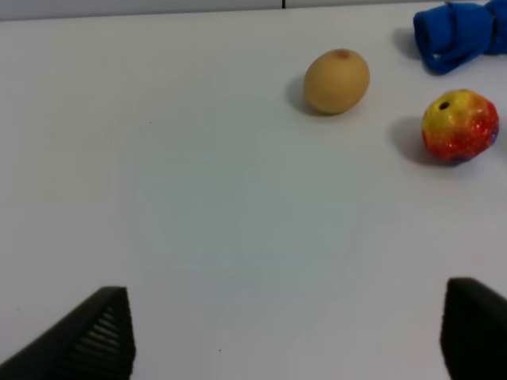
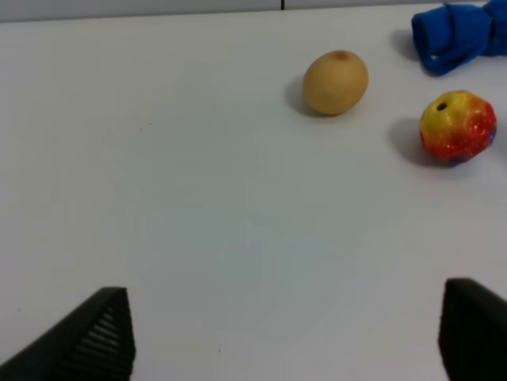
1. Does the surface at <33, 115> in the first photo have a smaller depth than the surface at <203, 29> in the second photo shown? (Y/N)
Y
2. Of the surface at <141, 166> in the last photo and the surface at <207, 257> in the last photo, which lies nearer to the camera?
surface at <207, 257> in the last photo
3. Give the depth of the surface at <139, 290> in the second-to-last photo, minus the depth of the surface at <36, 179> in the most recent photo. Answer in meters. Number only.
-0.077
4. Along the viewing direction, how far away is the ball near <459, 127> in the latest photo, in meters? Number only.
0.437
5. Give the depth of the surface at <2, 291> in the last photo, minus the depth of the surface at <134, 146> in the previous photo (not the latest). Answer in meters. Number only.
-0.106
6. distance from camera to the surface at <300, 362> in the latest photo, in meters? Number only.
0.366
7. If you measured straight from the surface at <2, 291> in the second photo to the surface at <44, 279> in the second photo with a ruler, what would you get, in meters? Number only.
0.034
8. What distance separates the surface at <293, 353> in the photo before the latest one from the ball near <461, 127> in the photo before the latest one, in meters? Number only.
0.247
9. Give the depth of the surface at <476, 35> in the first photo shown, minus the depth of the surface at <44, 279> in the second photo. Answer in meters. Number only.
0.135
